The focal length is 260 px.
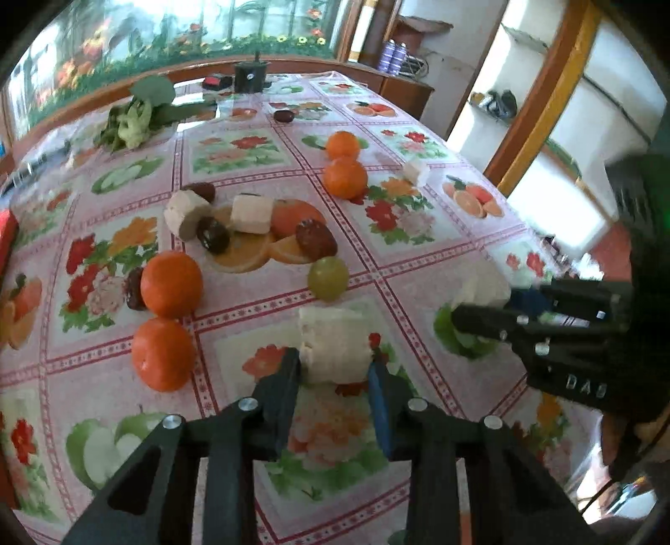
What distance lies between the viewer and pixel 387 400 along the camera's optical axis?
0.083 m

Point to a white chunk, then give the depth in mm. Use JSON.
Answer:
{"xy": [333, 350], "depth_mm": 109}

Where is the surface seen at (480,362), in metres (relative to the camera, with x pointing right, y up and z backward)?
(0.101, -0.050, -0.148)

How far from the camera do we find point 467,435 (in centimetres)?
6.3

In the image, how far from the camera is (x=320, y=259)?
0.142 meters

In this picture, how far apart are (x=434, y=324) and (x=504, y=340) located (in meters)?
0.052

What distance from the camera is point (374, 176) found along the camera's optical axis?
9.46 inches

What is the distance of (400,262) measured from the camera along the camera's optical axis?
181 mm

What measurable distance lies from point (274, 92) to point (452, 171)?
0.341 metres

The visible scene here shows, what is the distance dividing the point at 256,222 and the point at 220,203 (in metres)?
0.051

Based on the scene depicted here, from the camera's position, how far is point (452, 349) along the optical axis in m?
0.150

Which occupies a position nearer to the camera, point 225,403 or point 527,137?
point 225,403

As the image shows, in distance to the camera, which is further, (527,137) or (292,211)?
(527,137)

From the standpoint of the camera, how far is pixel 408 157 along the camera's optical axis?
28.3 centimetres

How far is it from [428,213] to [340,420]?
0.196 meters

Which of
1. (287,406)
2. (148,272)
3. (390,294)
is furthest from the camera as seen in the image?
(390,294)

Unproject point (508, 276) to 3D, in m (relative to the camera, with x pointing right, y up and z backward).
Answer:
(0.167, 0.012, -0.201)

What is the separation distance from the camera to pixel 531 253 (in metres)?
0.229
